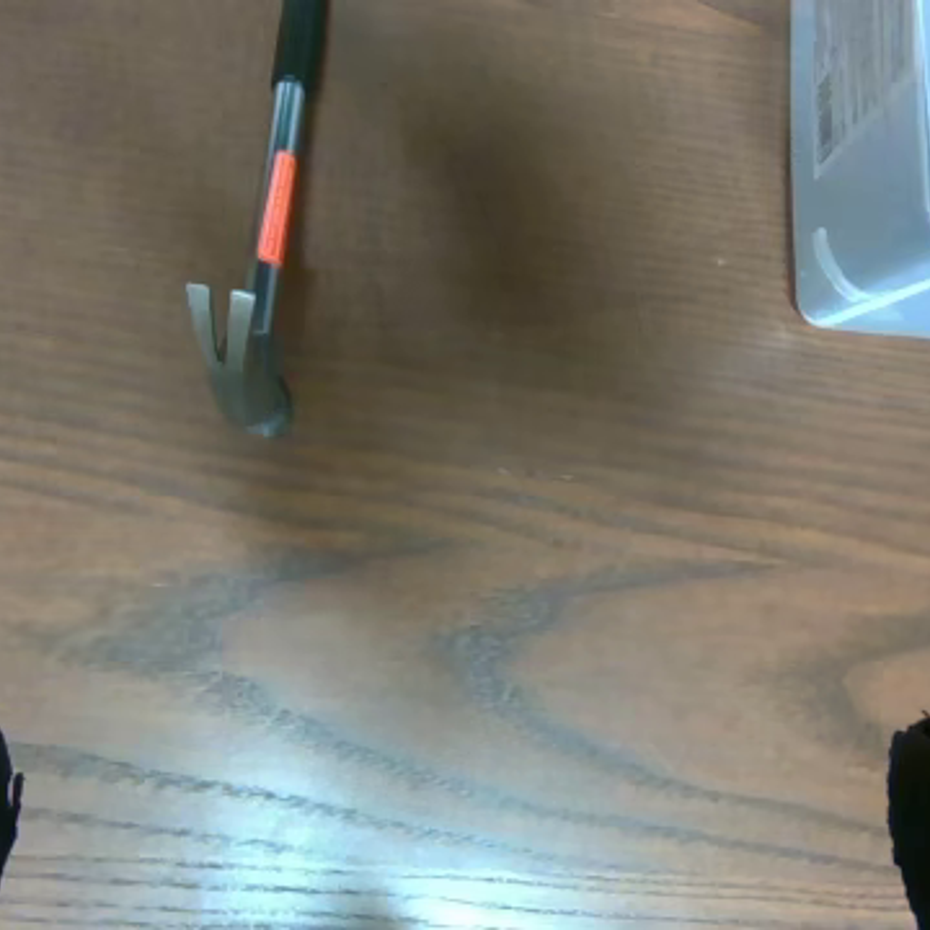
is the long orange-red sticker at column 277, row 215 close enough for the fingertips if they can only reach 10 cm? Reply YES or NO. Answer: NO
The black rounded tool handle at column 300, row 42 doesn't move. Which direction in the frame, up or down, does the long orange-red sticker at column 277, row 215 have to travel to reach it? Answer: up
Looking at this image, would you say the gripper sits to the right of the black rounded tool handle at column 300, row 42? Reply YES or NO. Answer: YES
Can you tell me whether moving the gripper 40 cm forward would bring its fingertips beyond the black rounded tool handle at column 300, row 42? Reply YES or NO. Answer: YES
